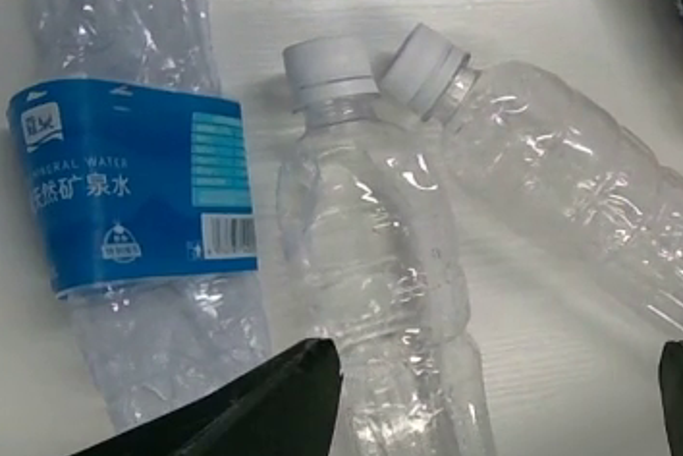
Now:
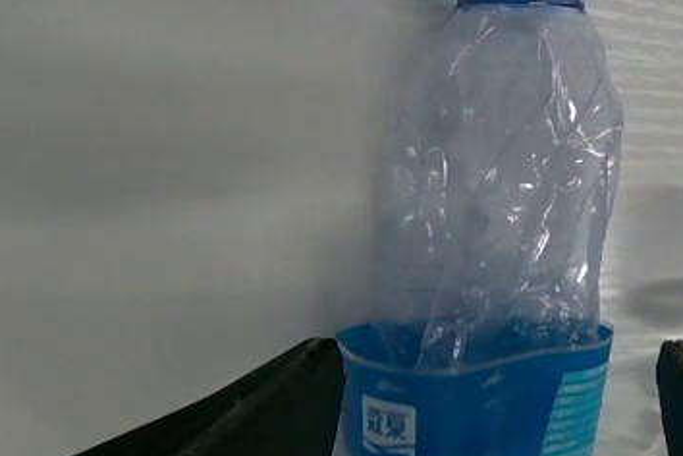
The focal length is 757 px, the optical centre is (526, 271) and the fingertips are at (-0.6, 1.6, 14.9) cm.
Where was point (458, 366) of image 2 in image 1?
[87, 74]
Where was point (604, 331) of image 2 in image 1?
[229, 98]
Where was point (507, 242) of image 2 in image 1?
[127, 24]
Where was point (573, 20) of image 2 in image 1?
out of view
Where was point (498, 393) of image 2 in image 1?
[128, 104]
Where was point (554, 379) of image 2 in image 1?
[184, 114]
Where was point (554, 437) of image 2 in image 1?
[202, 170]
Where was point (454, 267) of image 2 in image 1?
[88, 44]
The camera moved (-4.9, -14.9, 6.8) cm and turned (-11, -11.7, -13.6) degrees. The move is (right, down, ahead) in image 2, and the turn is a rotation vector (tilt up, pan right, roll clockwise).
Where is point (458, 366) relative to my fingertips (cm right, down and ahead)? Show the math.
Match in image 1: (87, 74)
Lens distortion: small
Corrected for the turn = (87, 74) rotated by (11, 11.7, 13.6) degrees = (320, -148)
Parallax in y = -148 - 366 = -514 px
Pixels from centre = -148 - 271 = -419 px
Depth = (focal length × move down - pixels from centre × move ahead) / parallax = (757 × (-14.9) - (-419) × 6.8) / (-514) = (-11279.3 - (-2849.2)) / (-514) = -8430.1 / (-514) = 16.4 cm
Right of the camera = (x - centre x) × depth / focal length = (458 - 526) × 16.4 / 757 = -1.5 cm
Down from the camera = (y - centre y) × depth / focal length = (366 - 271) × 16.4 / 757 = 2.1 cm
From the fingertips = (right, down, depth) - fingertips = (-1.5, 2.1, 16.4) - (-0.6, 1.6, 14.9) = (-0.9, 0.5, 1.5) cm
Between the fingers? maybe
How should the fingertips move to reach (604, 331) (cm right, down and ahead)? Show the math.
Match in image 1: (229, 98)
Lens distortion: small
Corrected for the turn = (229, 98) rotated by (11, 11.7, 13.6) degrees = (447, -99)
Parallax in y = -99 - 331 = -430 px
Pixels from centre = -99 - 271 = -370 px
Depth = (focal length × move down - pixels from centre × move ahead) / parallax = (757 × (-14.9) - (-370) × 6.8) / (-430) = (-11279.3 - (-2516)) / (-430) = -8763.3 / (-430) = 20.4 cm
Right of the camera = (x - centre x) × depth / focal length = (604 - 526) × 20.4 / 757 = 2.1 cm
Down from the camera = (y - centre y) × depth / focal length = (331 - 271) × 20.4 / 757 = 1.6 cm
From the fingertips = (right, down, depth) - fingertips = (2.1, 1.6, 20.4) - (-0.6, 1.6, 14.9) = (2.7, 0.0, 5.5) cm
Between the fingers? no
